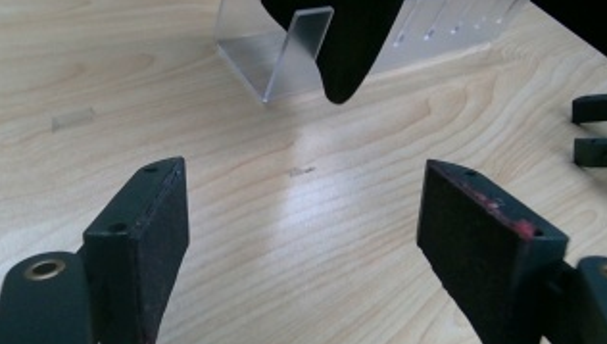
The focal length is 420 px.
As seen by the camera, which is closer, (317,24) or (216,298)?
(216,298)

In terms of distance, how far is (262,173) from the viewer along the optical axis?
233 millimetres

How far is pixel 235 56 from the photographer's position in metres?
0.284

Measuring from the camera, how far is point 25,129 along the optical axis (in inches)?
7.71

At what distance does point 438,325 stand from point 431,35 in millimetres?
226

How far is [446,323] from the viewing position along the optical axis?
21.7 centimetres

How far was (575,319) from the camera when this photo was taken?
6.7 centimetres

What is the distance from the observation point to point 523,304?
2.95 inches

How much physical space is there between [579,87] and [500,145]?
0.593 ft

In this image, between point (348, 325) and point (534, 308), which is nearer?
point (534, 308)

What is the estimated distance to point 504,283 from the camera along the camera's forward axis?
0.249 ft

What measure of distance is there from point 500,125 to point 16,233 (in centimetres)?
33.8

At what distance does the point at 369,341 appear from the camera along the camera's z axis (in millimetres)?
196

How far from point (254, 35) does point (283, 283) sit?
190 millimetres

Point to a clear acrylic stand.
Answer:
[281, 54]

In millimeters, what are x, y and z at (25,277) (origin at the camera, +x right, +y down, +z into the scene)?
(-43, 16, 61)

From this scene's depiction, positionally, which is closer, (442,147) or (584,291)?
(584,291)

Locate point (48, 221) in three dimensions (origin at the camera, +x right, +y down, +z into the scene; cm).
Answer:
(-11.2, 2.2, 17.4)
